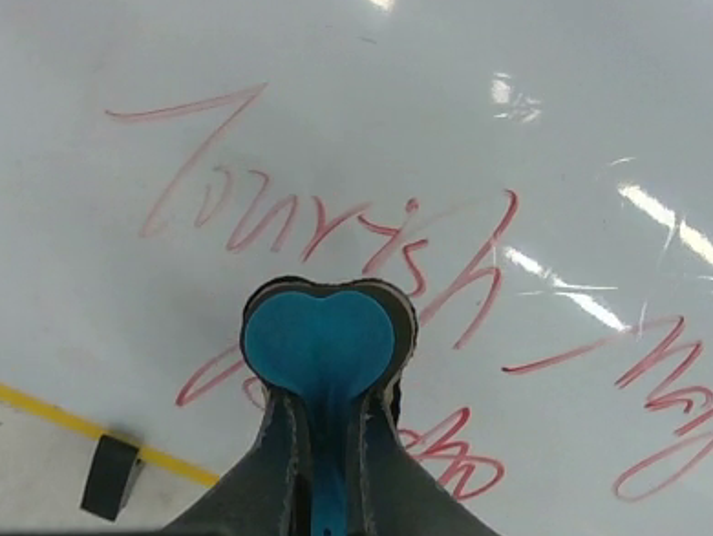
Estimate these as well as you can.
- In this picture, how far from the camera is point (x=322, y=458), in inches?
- Roughly 5.0 inches.
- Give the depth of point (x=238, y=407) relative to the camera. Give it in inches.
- Roughly 10.3 inches.
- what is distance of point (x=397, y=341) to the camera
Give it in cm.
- Roughly 13.3 centimeters.
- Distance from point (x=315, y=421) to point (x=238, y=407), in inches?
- Roughly 5.5 inches.
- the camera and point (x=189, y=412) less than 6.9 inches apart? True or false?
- False.
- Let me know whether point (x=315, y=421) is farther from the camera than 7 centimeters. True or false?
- True.
